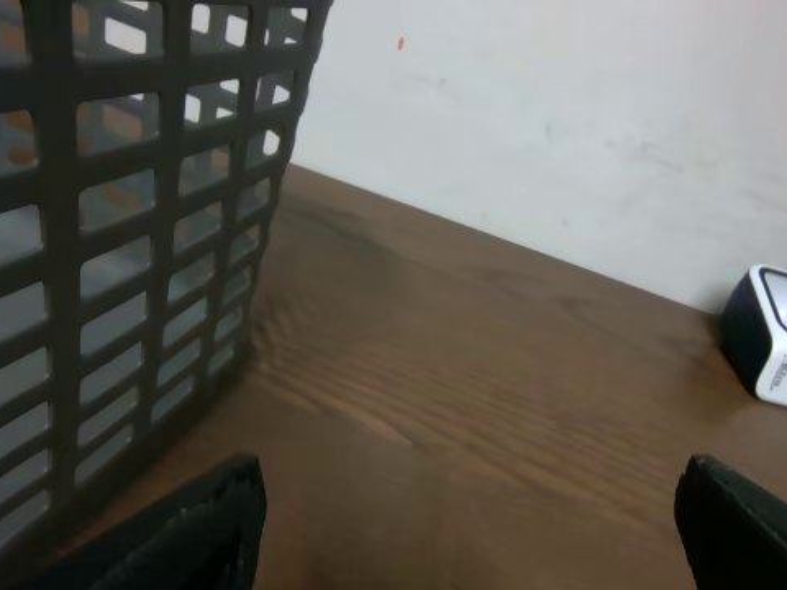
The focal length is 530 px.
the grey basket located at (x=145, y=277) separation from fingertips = 14 cm.
